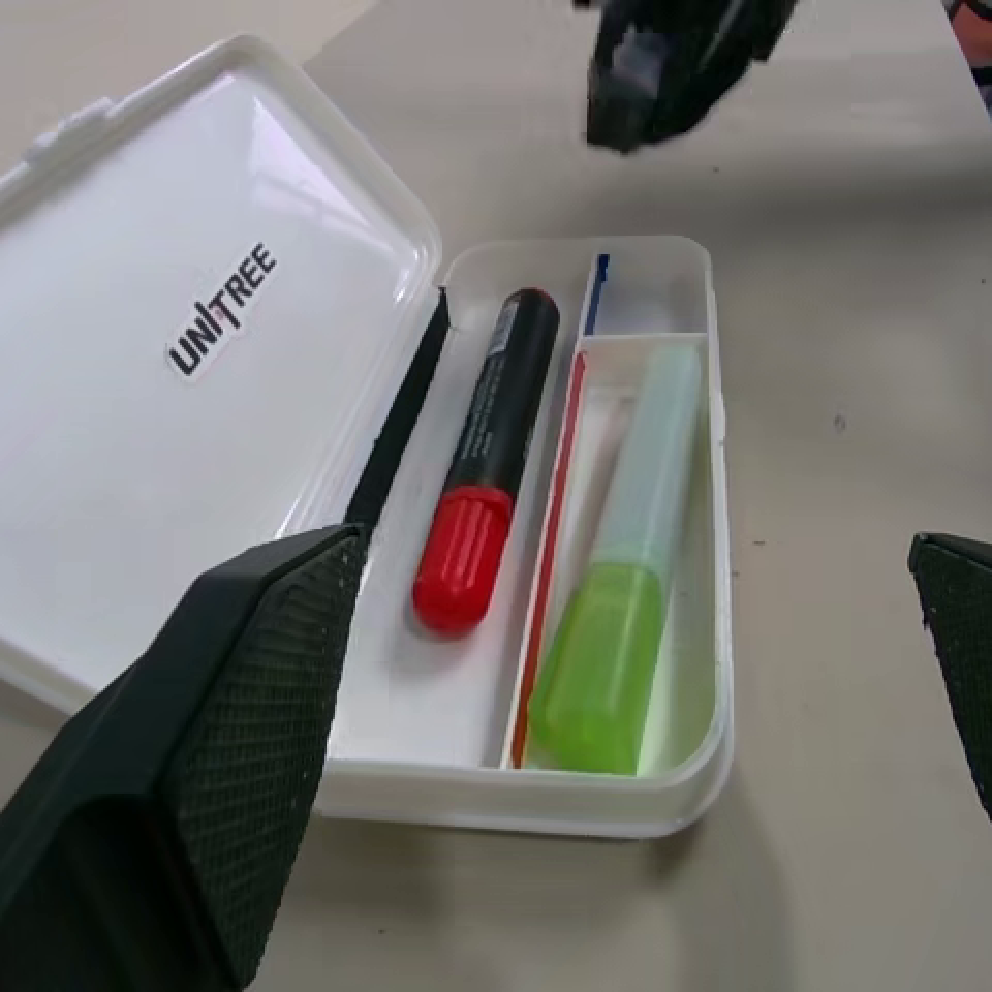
- farther of the black-barrelled red-capped marker at (488, 459) and the chunky light green marker at (616, 623): The black-barrelled red-capped marker.
- the white rounded-rectangular plastic pencil case camera range: 18 cm.
